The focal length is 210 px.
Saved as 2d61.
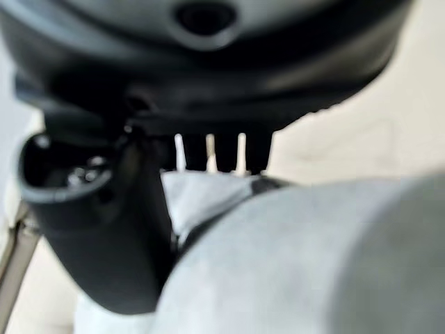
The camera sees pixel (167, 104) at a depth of 5.6 cm.
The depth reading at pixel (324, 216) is 6.1 cm.
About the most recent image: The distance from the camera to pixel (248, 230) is 7.4 cm.
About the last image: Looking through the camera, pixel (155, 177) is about 7.2 cm away.
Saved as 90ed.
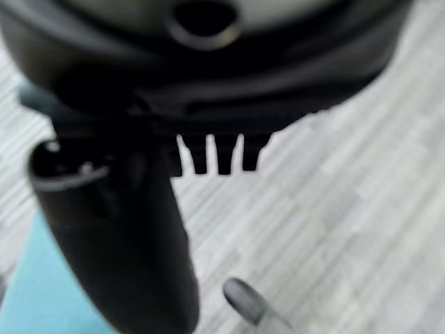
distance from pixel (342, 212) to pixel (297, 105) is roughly 64.3 cm
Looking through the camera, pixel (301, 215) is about 61.4 cm away.
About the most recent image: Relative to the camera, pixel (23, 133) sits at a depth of 98.4 cm.
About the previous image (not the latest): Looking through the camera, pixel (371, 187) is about 6.3 cm away.
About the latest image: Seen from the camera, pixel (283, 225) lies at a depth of 61.2 cm.
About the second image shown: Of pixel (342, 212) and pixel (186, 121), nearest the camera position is pixel (186, 121).
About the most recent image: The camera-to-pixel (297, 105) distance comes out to 6.0 cm.
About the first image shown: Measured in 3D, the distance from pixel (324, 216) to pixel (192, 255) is 5.0 cm.
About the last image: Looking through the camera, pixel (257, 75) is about 5.1 cm away.
